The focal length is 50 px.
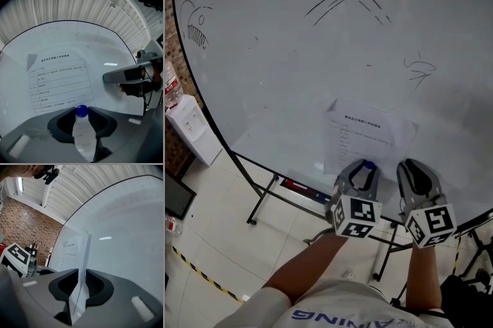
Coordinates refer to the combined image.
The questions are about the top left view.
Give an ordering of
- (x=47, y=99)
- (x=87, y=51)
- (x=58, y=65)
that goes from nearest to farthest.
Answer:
(x=47, y=99) → (x=58, y=65) → (x=87, y=51)

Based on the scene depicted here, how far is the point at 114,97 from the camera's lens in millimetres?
124

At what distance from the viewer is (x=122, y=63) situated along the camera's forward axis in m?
0.16

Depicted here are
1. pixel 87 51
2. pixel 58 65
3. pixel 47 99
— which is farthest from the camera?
pixel 87 51

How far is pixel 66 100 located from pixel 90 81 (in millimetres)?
71

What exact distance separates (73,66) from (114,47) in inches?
8.80

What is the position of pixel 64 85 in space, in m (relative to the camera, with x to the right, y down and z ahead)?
(-0.037, 0.009, 0.103)

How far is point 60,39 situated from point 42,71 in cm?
12.2

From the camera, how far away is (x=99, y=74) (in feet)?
0.41

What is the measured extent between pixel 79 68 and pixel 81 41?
104mm

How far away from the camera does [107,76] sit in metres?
0.11

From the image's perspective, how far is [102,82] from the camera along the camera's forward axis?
0.12 meters

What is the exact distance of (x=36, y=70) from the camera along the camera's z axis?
0.09m

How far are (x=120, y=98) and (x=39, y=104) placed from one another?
0.23 metres

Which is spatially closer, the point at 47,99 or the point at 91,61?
the point at 47,99

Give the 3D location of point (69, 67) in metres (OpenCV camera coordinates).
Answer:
(-0.029, -0.036, 0.114)

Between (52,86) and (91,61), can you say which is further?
(91,61)

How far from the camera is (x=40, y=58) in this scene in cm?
10.0

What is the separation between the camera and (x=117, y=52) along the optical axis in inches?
6.77

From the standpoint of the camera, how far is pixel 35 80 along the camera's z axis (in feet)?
0.29

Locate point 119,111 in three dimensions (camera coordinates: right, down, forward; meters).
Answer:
(0.126, 0.098, 0.118)

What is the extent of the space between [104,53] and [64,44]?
135 mm
